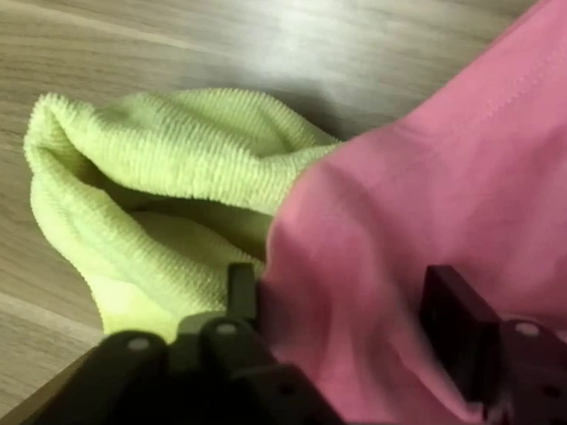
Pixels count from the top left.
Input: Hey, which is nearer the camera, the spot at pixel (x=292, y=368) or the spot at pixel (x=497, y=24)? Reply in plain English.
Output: Between the spot at pixel (x=292, y=368) and the spot at pixel (x=497, y=24), the one more in the foreground is the spot at pixel (x=292, y=368).
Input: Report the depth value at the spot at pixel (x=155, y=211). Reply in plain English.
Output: The range from the camera to the spot at pixel (x=155, y=211) is 206 mm.
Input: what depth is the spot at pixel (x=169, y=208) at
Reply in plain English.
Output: The distance from the camera to the spot at pixel (x=169, y=208) comes out to 210 mm.
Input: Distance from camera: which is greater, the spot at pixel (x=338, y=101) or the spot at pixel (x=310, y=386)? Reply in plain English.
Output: When the spot at pixel (x=338, y=101) and the spot at pixel (x=310, y=386) are compared by camera distance, the farther is the spot at pixel (x=338, y=101).
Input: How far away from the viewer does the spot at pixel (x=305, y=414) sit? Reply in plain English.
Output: The camera sees the spot at pixel (x=305, y=414) at a depth of 90 mm.
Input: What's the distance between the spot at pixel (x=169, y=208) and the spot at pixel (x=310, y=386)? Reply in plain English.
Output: The distance of the spot at pixel (x=169, y=208) from the spot at pixel (x=310, y=386) is about 126 mm.
